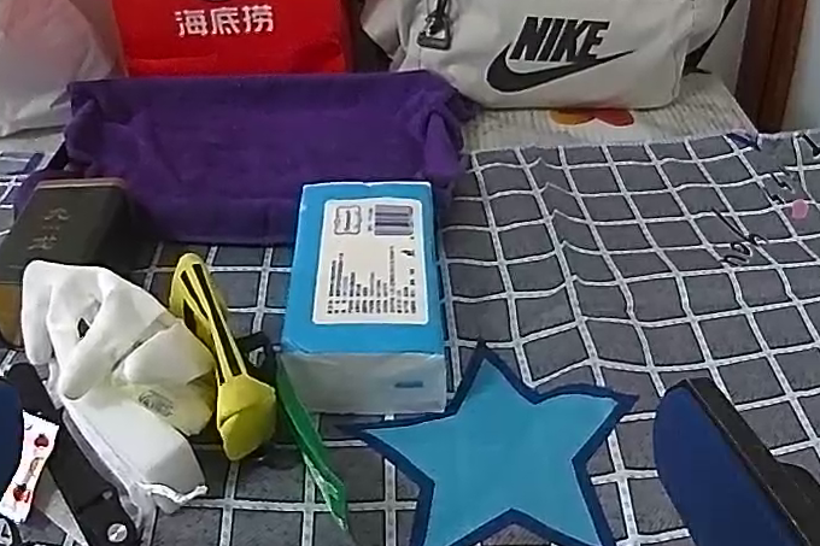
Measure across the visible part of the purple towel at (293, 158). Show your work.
True size ≈ 34.0 cm
Opposite edges: (67, 164), (459, 155)
Apparent size = √((459 − 67)² + (164 − 155)²) = 392 px
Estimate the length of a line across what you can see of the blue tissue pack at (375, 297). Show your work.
True size ≈ 8.8 cm
Opposite edges: (286, 303), (440, 293)
Apparent size = √((440 − 286)² + (303 − 293)²) = 154 px
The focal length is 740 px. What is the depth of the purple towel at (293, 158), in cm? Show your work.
Depth = focal length × true size ÷ apparent size = 740 × 34.0 ÷ 392 = 64.2 cm
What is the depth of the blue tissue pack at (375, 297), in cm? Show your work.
Depth = focal length × true size ÷ apparent size = 740 × 8.8 ÷ 154 = 42.3 cm
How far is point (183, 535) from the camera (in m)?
0.35
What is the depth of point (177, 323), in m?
0.37
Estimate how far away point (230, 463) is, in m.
0.39
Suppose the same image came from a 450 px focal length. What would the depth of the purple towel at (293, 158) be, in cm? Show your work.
Depth = focal length × true size ÷ apparent size = 450 × 34.0 ÷ 392 = 39.0 cm
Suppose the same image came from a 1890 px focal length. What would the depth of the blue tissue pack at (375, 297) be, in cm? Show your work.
Depth = focal length × true size ÷ apparent size = 1890 × 8.8 ÷ 154 = 108.0 cm
